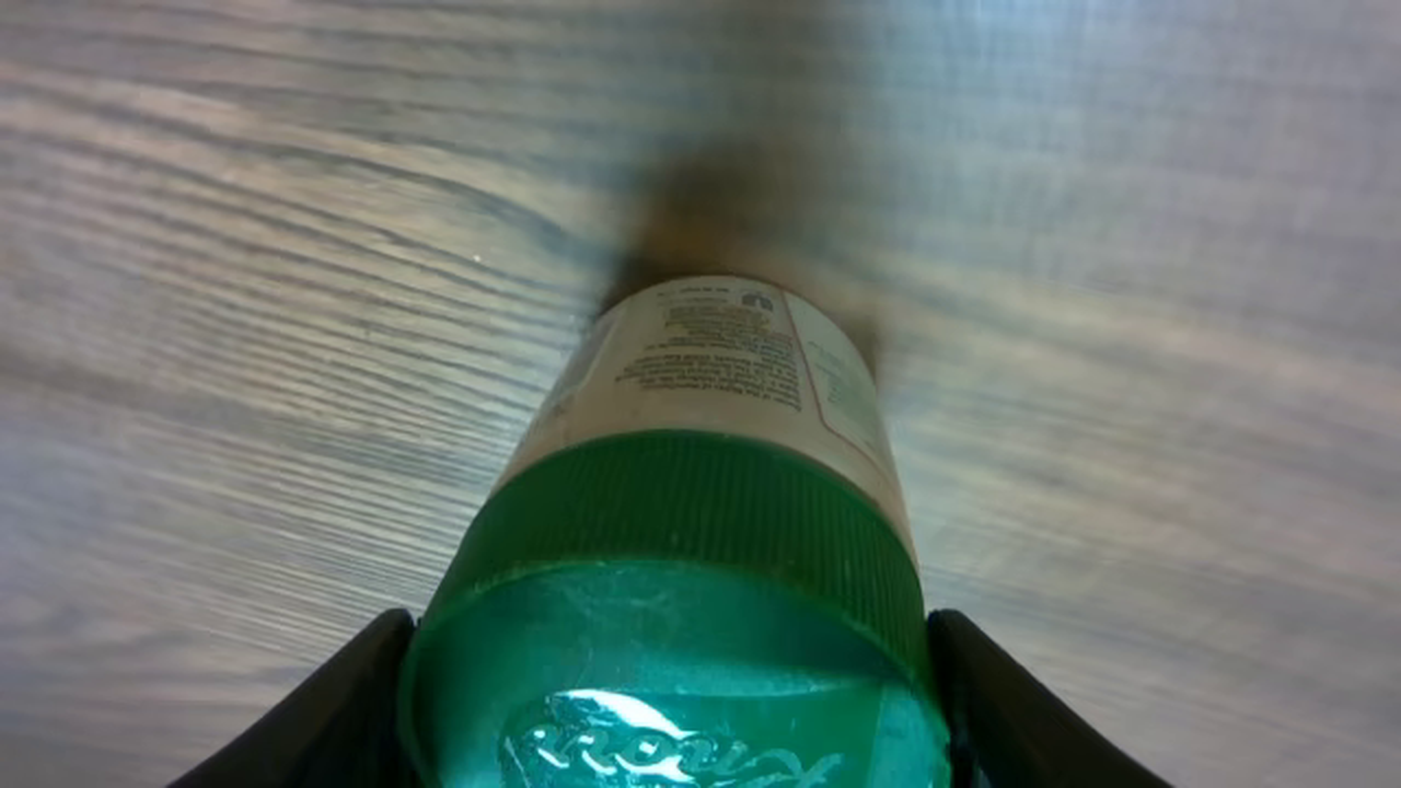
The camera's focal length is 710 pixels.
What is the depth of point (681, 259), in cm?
14.6
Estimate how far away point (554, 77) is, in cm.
13.3
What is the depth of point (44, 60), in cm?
14.6
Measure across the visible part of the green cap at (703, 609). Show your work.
Physical size ≈ 5.5 cm
Edges: (427, 609), (922, 609)
Apparent size = 922 − 427 = 495 px
